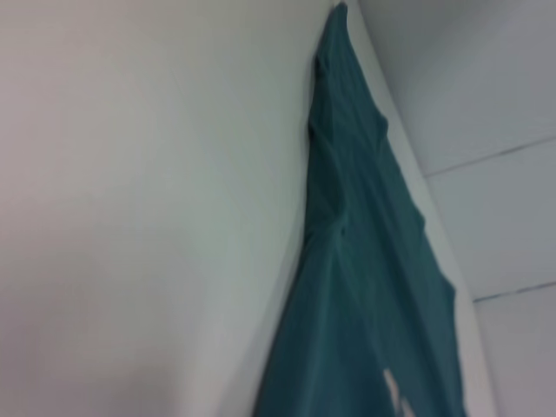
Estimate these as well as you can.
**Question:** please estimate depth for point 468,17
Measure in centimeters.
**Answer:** Close to 91.6cm.

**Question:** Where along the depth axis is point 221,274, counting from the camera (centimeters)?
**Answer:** The camera is 24.6cm from point 221,274.

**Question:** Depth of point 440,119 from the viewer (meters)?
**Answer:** It's about 1.024m away.

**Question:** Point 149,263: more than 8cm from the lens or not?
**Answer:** Yes

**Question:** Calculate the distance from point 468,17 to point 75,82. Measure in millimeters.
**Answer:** That's roughly 879mm.

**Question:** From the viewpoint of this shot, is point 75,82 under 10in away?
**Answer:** Yes

